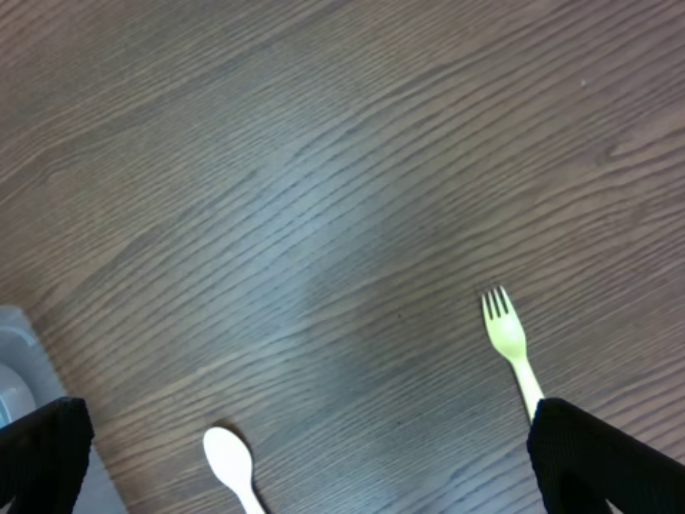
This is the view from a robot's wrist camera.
What depth would a depth sensor at the camera report for point (420, 387)? -> around 370 mm
What depth would a depth sensor at the camera report for point (518, 143)? -> around 367 mm
What depth would a depth sensor at the camera report for point (341, 139)? -> around 366 mm
What depth would a depth sensor at the camera report for point (321, 284)? -> around 369 mm
What depth would a depth sensor at the camera report for point (540, 247)? -> around 368 mm
What depth would a depth sensor at the camera report for point (413, 144)? -> around 367 mm
What's the depth of point (154, 333) in this frame? -> around 369 mm
Find the real distance, not the image one, between point (341, 139) and point (540, 247). -> around 174 mm
